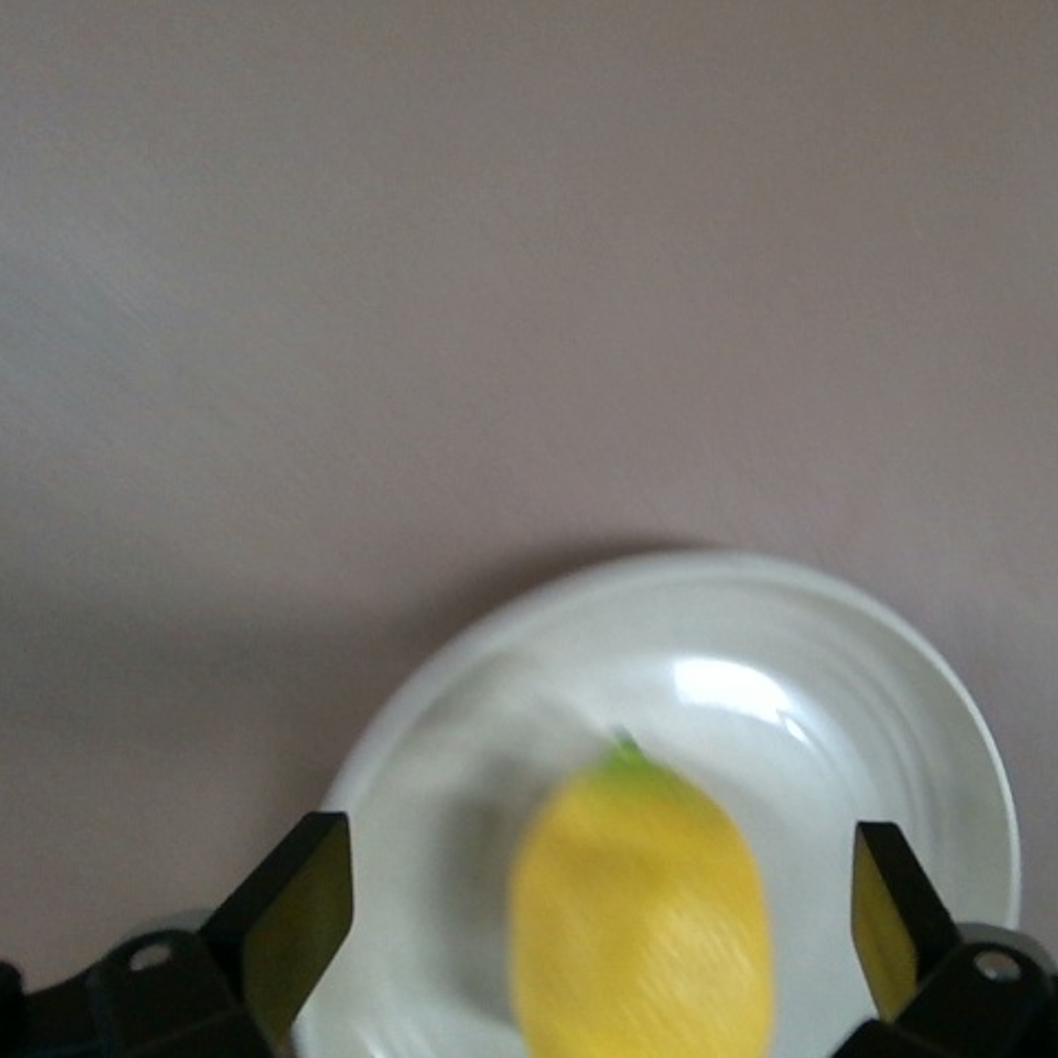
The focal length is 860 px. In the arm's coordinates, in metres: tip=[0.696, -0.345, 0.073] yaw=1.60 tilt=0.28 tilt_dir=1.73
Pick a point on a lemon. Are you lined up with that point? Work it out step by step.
Lemon: pixel (640, 929)
Where the gripper would land: (564, 786)
Offset right in the picture: about 0.012 m
Offset up in the picture: about -0.026 m
Picture right, in the arm's axes = (cos(yaw), sin(yaw)) = (cos(1.60), sin(1.60)) = (-0.029, 1.000)
Picture up, in the arm's axes = (-sin(yaw), cos(yaw)) = (-1.000, -0.029)
Move = offset right * picture right + offset up * picture up = 0.012 * (-0.029, 1.000) + (-0.026) * (-1.000, -0.029) = (0.026, 0.013) m
New position = tip + move = (0.696, -0.345) + (0.026, 0.013) = (0.722, -0.332) m
Distance to move = sqrt(0.026^2 + 0.013^2) = 0.029 m
Lined up (within 0.02 m)? 0.029 >= 0.02, so no
